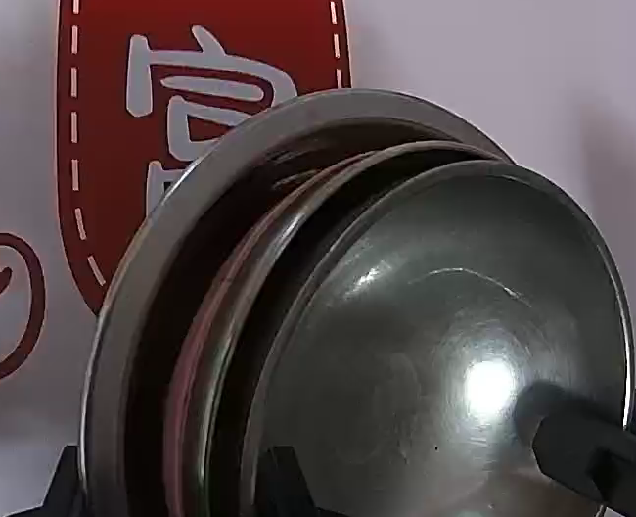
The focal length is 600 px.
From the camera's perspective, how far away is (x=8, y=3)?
0.14 meters

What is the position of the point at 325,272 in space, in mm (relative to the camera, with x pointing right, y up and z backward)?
(1, -2, -97)

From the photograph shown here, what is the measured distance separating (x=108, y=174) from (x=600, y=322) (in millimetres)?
136

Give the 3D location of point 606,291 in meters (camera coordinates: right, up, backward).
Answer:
(0.074, -0.006, -0.140)

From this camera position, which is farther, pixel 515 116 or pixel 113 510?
pixel 515 116

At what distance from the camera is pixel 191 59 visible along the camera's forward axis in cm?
17.1

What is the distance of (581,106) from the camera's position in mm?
289

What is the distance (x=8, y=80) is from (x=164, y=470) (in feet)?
0.36

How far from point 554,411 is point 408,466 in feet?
0.15

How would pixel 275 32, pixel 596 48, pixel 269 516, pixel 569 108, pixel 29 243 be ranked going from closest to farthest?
pixel 269 516
pixel 29 243
pixel 275 32
pixel 569 108
pixel 596 48

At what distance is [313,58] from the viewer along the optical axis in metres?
0.20

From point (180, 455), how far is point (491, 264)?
0.273ft

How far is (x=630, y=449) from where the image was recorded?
5.15 inches

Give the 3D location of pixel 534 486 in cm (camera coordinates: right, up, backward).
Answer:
(6.2, -5.8, -14.8)

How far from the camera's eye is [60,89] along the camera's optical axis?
0.15 m

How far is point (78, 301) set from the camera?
0.483 ft

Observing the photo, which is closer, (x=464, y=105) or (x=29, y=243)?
(x=29, y=243)

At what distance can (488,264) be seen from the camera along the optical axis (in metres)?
0.14

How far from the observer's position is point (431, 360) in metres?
0.14

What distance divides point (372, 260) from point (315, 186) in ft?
0.09

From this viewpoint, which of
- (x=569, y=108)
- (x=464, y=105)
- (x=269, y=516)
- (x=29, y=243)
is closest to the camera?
(x=269, y=516)

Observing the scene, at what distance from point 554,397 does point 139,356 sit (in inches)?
4.30

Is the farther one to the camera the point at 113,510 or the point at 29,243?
the point at 29,243
